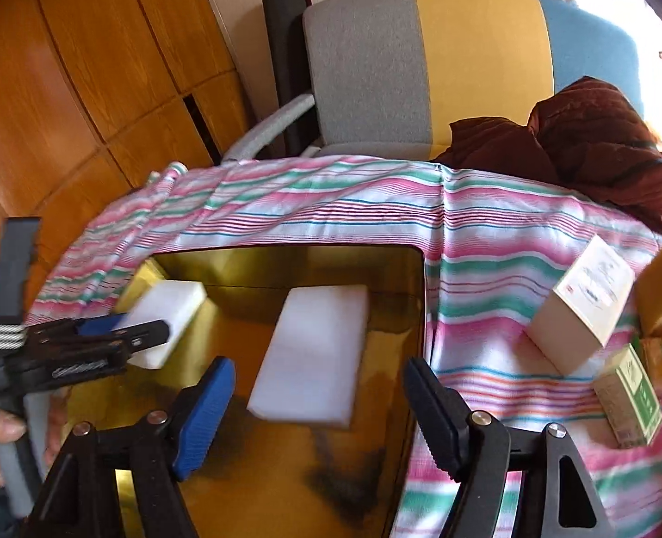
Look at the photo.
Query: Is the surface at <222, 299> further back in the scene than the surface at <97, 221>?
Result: No.
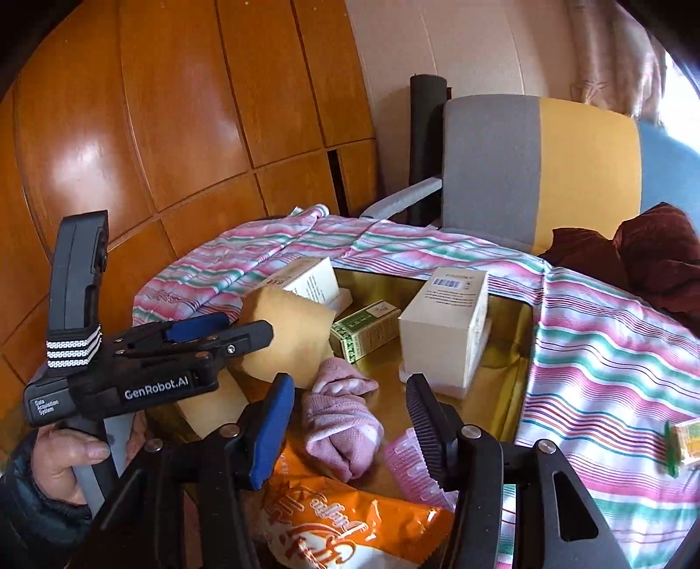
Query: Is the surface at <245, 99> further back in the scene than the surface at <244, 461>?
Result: Yes.
